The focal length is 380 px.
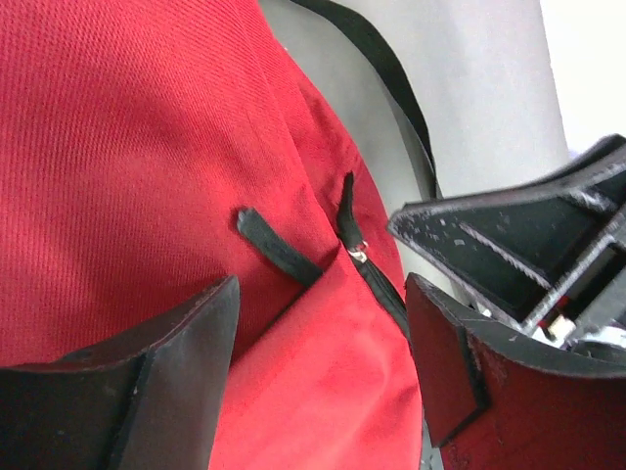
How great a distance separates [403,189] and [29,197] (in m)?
0.262

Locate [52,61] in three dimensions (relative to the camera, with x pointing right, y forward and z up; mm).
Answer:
(-69, 98, 45)

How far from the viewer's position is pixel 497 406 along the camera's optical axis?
0.228 ft

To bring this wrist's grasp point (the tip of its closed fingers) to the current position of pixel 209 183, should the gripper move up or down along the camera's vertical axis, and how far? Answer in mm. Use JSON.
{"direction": "up", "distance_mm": 37}

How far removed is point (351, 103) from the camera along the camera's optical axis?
0.274 m

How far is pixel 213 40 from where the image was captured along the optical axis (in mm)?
121

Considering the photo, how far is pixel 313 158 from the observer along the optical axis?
0.719ft

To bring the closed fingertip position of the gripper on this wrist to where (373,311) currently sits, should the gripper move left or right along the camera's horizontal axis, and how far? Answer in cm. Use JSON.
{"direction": "right", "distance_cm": 3.1}

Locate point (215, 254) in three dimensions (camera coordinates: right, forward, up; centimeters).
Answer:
(-3.7, 13.8, -0.7)

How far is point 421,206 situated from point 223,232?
4.18 inches

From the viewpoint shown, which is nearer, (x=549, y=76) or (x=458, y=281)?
(x=458, y=281)

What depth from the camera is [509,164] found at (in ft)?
1.296

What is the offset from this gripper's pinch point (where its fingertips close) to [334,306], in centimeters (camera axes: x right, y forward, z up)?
(0.6, 2.1, -1.2)

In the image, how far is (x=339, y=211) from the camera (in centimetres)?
22.2

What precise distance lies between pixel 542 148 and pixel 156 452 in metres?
0.476

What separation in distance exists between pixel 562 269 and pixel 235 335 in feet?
0.466

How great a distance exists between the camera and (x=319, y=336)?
0.171 m

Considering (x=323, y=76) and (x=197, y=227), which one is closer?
(x=197, y=227)

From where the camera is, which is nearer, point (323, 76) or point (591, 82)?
point (323, 76)

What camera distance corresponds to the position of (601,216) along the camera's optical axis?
160 millimetres

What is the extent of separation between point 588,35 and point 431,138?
0.264m

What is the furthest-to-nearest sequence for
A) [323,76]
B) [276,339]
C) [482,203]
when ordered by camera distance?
[323,76] > [482,203] > [276,339]

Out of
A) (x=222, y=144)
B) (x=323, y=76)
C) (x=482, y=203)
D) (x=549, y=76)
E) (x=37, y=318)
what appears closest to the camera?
(x=37, y=318)

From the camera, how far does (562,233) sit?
0.558ft

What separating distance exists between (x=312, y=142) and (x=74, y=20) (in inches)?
5.24

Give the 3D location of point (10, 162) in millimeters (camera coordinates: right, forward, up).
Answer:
(-77, 95, 18)

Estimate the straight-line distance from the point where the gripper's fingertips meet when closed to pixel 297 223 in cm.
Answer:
3.0
